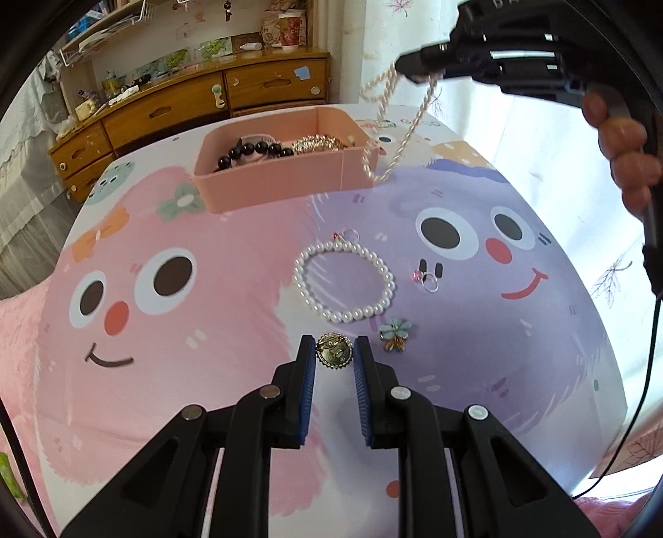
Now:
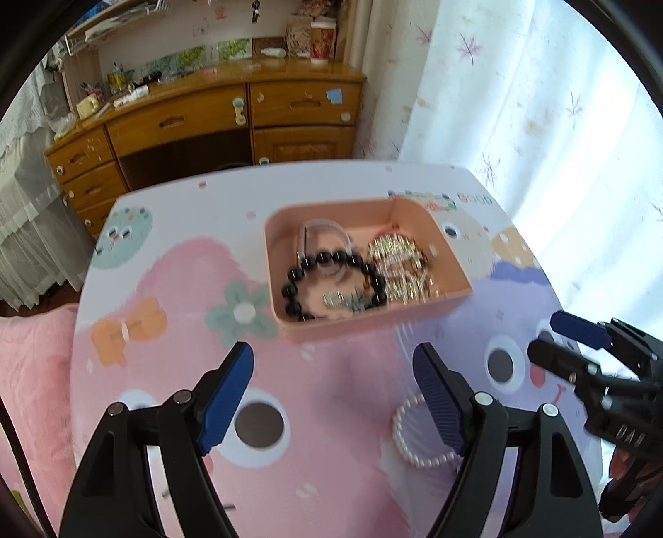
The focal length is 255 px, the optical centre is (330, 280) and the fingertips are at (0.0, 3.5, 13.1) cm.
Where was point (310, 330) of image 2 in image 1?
[220, 185]
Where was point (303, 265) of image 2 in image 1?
[230, 154]
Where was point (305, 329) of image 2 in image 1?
[216, 179]
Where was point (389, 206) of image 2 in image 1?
[313, 115]
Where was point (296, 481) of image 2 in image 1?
[190, 327]
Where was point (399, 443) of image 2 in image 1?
[298, 286]
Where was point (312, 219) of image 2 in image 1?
[248, 135]
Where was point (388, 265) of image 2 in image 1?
[304, 149]
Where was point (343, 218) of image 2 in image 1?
[276, 133]
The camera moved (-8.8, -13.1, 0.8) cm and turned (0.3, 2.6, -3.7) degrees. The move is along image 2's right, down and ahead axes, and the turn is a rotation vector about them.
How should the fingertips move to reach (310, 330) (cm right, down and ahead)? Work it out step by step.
Match in image 1: (220, 185)
Lens distortion: too large to triangulate
Depth ≈ 19.2 cm
Right of the camera = (x - centre x) · depth / focal length = (310 - 330) · 19.2 / 255 = -1.5 cm
Down from the camera = (y - centre y) · depth / focal length = (330 - 280) · 19.2 / 255 = 3.8 cm
Offset = (right, down, depth) - fingertips = (-1.5, 3.8, 19.2) - (0.0, 3.5, 13.1) = (-1.5, 0.3, 6.1) cm
Between the fingers? no
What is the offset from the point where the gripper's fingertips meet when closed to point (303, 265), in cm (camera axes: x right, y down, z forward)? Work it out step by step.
Match in image 1: (230, 154)
Lens distortion: too large to triangulate
Depth ≈ 22.7 cm
Right of the camera = (x - centre x) · depth / focal length = (303 - 330) · 22.7 / 255 = -2.4 cm
Down from the camera = (y - centre y) · depth / focal length = (265 - 280) · 22.7 / 255 = -1.3 cm
Offset = (right, down, depth) - fingertips = (-2.4, -1.3, 22.7) - (0.0, 3.5, 13.1) = (-2.4, -4.8, 9.6) cm
Between the fingers? no
